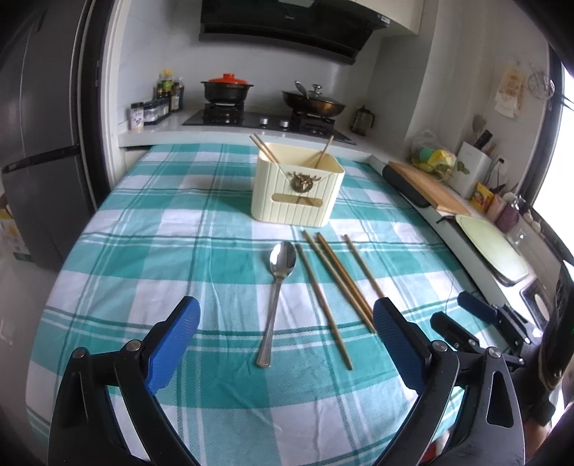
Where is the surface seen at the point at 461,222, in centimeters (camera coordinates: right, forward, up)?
(50.3, 48.5, 4.2)

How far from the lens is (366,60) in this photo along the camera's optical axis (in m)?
1.00

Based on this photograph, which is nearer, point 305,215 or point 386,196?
point 305,215

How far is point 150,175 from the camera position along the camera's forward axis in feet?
1.65

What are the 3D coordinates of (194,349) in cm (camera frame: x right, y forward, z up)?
(-10.5, 22.0, -13.1)

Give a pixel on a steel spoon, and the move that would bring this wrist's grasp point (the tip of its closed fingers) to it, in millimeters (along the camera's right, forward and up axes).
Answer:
(276, 297), offset (-12, 172, -49)

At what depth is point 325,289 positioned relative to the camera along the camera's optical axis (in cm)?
33.1

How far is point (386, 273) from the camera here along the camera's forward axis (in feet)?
1.26

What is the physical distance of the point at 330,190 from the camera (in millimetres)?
399

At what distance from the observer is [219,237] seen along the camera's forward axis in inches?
14.84

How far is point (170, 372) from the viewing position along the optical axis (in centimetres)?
7.2

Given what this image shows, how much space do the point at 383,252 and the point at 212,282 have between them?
1.107 feet

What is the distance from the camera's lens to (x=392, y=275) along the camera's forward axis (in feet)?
1.26

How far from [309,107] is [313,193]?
0.69 metres

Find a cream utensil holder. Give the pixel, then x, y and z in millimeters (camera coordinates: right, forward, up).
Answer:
(295, 192), at (19, 395, 81)

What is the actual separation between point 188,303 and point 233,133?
0.74m

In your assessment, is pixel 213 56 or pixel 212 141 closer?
pixel 212 141

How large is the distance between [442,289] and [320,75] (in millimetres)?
1290

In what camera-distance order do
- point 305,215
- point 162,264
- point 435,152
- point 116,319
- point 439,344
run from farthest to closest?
point 435,152 → point 305,215 → point 162,264 → point 116,319 → point 439,344
